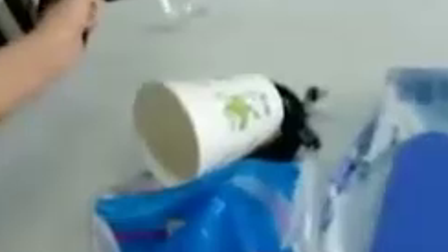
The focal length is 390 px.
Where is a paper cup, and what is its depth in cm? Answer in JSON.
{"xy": [195, 126], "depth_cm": 21.4}
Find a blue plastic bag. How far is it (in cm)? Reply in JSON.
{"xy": [224, 236], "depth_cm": 19.7}
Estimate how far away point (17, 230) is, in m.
0.287
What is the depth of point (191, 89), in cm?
22.9
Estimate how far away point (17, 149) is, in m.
0.379
